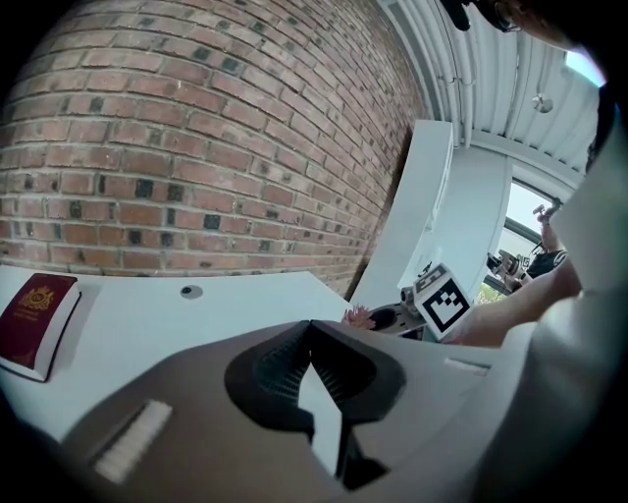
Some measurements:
Measured from the camera, the point at (x=177, y=229) is 0.293 metres away.
Relative to the camera, the flower located at (x=355, y=316) sits at a depth of 0.227 metres.
Between the point at (x=204, y=309) and the point at (x=325, y=129), the lens is nearest to the point at (x=204, y=309).
